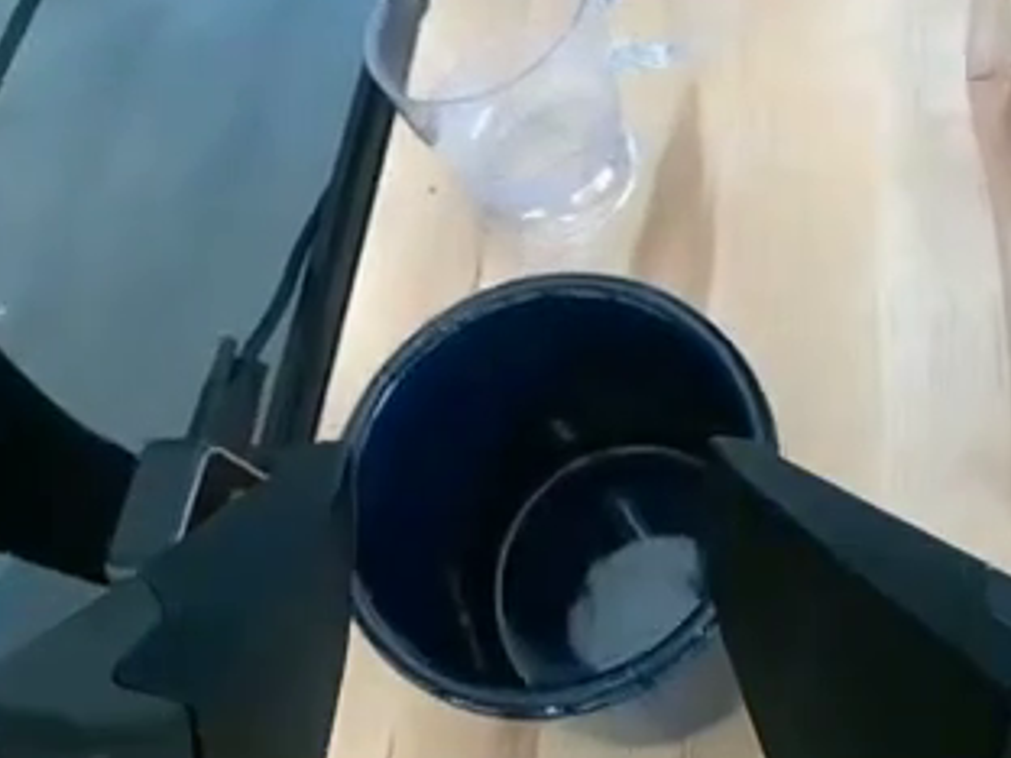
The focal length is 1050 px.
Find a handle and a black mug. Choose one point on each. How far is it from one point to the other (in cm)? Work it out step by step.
Handle: pixel (669, 59), depth ≈ 38.9 cm
Black mug: pixel (546, 409), depth ≈ 29.0 cm
Gap across the image ≈ 13.2 cm
Depth gap = 38.9 - 29.0 = 9.9 cm
Distance = √(gap across the image² + depth gap²) = √(13.2² + 9.9²) = 16.5 cm
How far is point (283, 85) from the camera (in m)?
1.774
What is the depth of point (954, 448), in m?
0.283
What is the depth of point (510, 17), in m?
0.375
